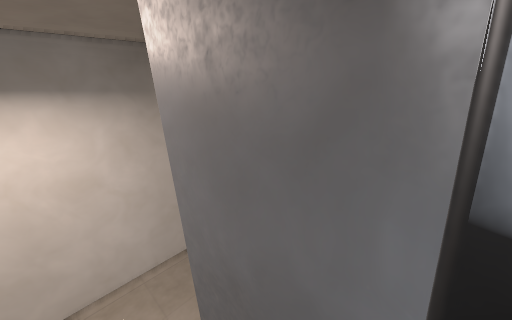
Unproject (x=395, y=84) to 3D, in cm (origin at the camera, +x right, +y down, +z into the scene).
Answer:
(18.3, -9.9, 28.5)

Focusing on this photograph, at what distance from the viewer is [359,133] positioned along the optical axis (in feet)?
1.094

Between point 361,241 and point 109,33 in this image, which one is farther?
point 109,33

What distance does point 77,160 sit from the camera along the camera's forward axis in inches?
80.31

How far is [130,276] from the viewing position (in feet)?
8.372

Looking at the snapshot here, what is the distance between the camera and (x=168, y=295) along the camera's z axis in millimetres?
2338

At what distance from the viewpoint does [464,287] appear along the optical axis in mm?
142

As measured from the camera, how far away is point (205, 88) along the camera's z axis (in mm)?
587

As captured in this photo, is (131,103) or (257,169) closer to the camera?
(257,169)

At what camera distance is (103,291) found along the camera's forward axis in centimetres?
237.2

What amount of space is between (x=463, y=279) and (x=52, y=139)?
2.604m

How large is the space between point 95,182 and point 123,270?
1.089m

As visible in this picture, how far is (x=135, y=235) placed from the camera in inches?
99.21

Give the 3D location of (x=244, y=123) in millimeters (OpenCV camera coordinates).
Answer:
(-27, -86, 513)

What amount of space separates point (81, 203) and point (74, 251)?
1.581 feet

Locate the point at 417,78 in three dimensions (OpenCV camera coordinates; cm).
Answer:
(19.9, -10.0, 26.8)

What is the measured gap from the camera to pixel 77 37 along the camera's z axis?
1909mm

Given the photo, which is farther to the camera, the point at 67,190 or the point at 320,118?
the point at 67,190

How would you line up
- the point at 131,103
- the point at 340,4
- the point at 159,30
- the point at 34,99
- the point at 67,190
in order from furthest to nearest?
1. the point at 131,103
2. the point at 67,190
3. the point at 34,99
4. the point at 159,30
5. the point at 340,4

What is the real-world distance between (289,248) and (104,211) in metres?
2.426

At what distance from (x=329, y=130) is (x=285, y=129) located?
0.093 meters

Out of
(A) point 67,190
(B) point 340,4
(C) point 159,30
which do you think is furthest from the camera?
(A) point 67,190

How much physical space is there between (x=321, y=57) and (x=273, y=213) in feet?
1.135
